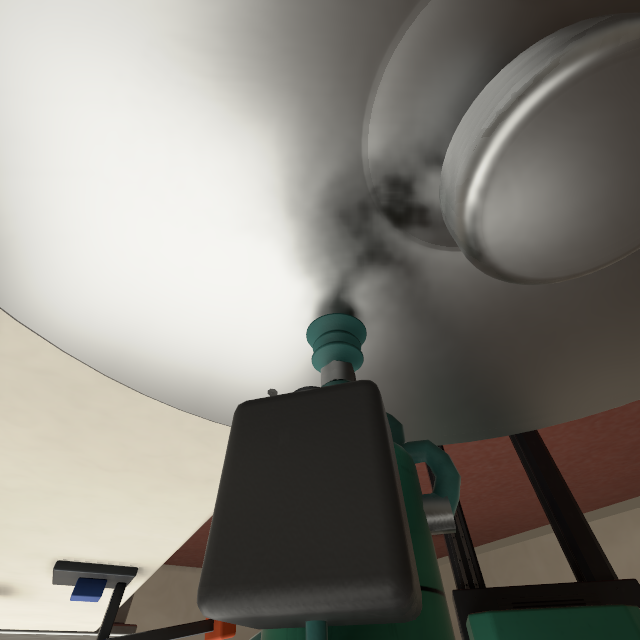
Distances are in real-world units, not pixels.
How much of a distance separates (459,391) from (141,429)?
206 mm

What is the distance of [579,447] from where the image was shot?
6.931 ft

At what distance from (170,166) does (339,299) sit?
68 mm

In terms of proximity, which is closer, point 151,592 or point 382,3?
point 382,3

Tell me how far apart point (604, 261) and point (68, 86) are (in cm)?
12.6

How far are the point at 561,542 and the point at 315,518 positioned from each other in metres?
1.413

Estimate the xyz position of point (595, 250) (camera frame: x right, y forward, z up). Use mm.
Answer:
(54, 63, 14)

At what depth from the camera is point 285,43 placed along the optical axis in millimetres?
72

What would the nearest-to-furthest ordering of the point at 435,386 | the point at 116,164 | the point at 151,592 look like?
the point at 116,164, the point at 435,386, the point at 151,592

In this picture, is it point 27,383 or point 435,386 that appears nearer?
point 435,386

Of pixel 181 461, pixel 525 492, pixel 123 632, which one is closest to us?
pixel 181 461

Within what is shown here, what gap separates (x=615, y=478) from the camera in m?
2.463

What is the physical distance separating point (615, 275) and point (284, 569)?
141 millimetres

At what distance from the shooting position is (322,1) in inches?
2.66

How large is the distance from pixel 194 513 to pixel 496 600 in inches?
39.53

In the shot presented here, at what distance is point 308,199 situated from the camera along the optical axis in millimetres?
96

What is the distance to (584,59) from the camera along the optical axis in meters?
0.044

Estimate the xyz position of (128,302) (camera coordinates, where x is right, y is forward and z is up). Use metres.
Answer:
(-0.073, 0.124, 0.007)

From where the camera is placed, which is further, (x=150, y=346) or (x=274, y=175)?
(x=150, y=346)

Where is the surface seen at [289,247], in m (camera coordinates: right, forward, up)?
(-0.010, 0.107, 0.024)

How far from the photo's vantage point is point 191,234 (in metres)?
0.104

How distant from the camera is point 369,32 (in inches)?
2.79

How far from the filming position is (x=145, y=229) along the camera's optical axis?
10.3 centimetres
